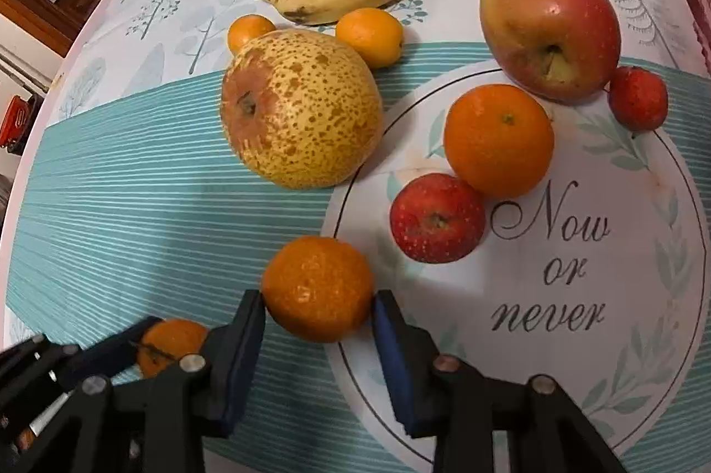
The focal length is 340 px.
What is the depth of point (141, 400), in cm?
6.5
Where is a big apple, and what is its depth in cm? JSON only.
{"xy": [550, 30], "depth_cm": 9.0}
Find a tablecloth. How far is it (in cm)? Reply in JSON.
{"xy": [123, 218], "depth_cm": 20.6}
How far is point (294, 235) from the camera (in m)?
0.157
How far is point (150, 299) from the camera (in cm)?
18.0
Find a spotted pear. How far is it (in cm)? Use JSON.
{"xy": [301, 109], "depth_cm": 11.0}
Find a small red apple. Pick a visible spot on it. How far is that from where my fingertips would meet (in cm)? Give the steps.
Where the fingertips would meet: at (320, 303), depth ~ 12.9 cm
Small red apple: at (437, 216), depth ~ 10.9 cm
Forward = object depth - fingertip depth = 10.9 - 12.9 = -2.0 cm
Right of the fingertips ~ 3.9 cm
Down from the fingertips ~ -3.5 cm
Straight-line distance = sqrt(forward**2 + right**2 + down**2) = sqrt((-2.0)**2 + 3.9**2 + (-3.5)**2) = 5.6 cm
